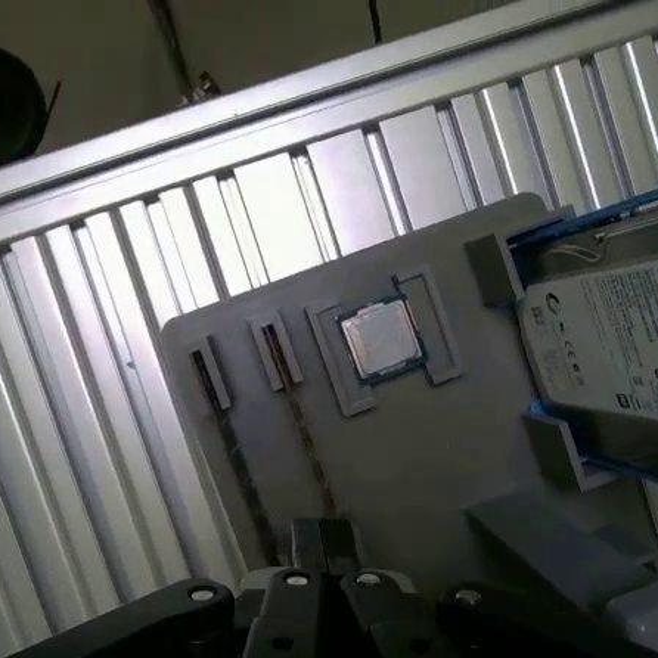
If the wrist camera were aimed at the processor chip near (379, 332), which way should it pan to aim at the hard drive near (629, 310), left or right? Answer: Right.
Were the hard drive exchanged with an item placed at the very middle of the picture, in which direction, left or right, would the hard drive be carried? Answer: Left.
